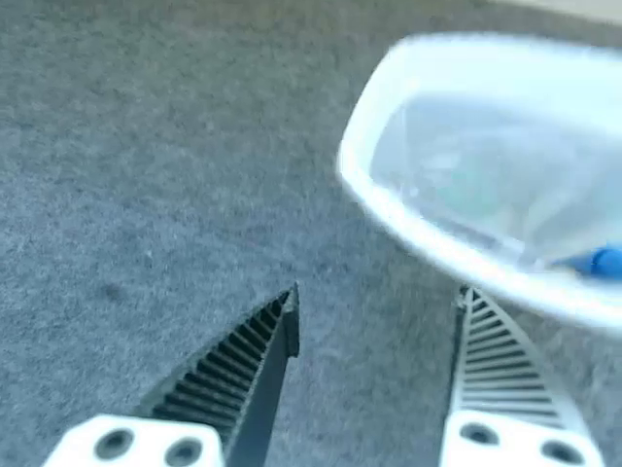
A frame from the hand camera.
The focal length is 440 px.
(1) Looking at this photo, what's the depth of pixel 63,385?
Solution: Roughly 248 mm from the viewpoint.
(2) What distance separates pixel 366,368 from the camera?
Solution: Approximately 250 mm.
(3) Taking depth into account, what's the distance between pixel 230,128 and pixel 366,368?
Solution: 200 mm or so.
(4) Is pixel 77,161 in excess of 200 mm from the lens? Answer yes or no.
Solution: yes
(5) How far off is pixel 214,92 from pixel 63,385?
Solution: 232 mm or so.
(6) In terms of depth, which comes first from the camera: pixel 214,92 or pixel 297,201?
Solution: It looks like pixel 297,201 is nearer.
(7) Checking: how far is pixel 297,201 from pixel 77,161?
Solution: Looks like 166 mm.
